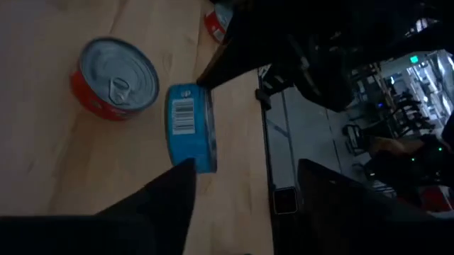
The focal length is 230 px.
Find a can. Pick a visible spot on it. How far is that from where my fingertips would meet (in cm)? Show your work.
Where the fingertips would meet: at (249, 169), depth ~ 11.0 cm
Can: at (114, 78), depth ~ 23.6 cm
Forward = object depth - fingertip depth = 23.6 - 11.0 = 12.6 cm
Right of the fingertips ~ -12.8 cm
Down from the fingertips ~ -7.1 cm
Total distance = sqrt(forward**2 + right**2 + down**2) = sqrt(12.6**2 + (-12.8)**2 + (-7.1)**2) = 19.3 cm
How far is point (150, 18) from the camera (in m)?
0.355
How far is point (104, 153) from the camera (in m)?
0.236
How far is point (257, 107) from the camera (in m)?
0.516
